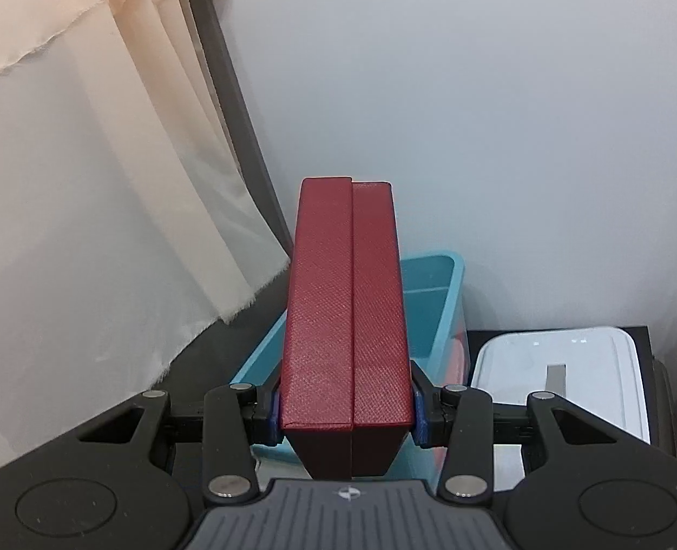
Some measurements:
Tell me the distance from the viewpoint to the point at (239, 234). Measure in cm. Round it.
About 46cm.
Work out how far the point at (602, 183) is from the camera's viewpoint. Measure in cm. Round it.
About 35cm.
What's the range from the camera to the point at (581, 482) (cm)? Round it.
About 5cm.
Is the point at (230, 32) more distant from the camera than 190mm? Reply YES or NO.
YES.
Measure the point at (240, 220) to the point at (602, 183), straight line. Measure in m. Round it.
About 0.42m.
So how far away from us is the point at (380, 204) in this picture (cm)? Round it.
About 15cm.
